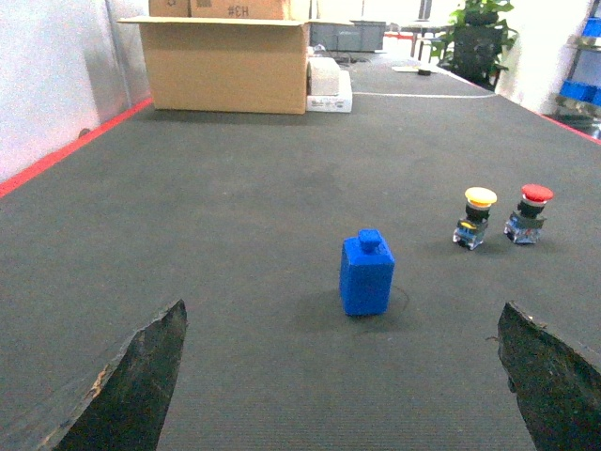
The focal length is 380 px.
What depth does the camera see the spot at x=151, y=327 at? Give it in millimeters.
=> 83 millimeters.
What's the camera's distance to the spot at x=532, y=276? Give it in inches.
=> 18.7 inches.
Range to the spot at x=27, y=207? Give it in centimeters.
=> 61.2 centimeters.
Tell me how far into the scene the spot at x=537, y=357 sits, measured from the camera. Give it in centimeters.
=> 8.6 centimeters.
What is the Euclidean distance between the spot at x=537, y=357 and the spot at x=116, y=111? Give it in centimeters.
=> 124.5 centimeters.
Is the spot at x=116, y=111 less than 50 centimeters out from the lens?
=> No.
